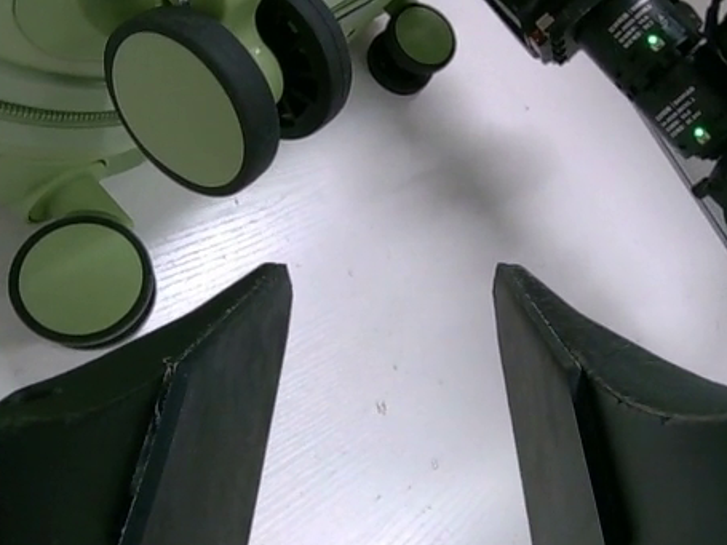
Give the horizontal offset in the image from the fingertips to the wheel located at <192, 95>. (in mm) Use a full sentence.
The arm's lateral step to align the jaws with the wheel located at <192, 95> is 49 millimetres left.
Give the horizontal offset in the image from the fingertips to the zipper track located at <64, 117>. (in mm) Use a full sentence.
The arm's lateral step to align the jaws with the zipper track located at <64, 117> is 108 millimetres left.
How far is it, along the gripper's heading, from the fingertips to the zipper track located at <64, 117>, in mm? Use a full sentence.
The approach-axis offset between the TCP and the zipper track located at <64, 117> is 68 millimetres.
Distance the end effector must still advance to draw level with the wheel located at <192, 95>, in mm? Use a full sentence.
To be level with the wheel located at <192, 95>, the gripper must still advance 37 millimetres.
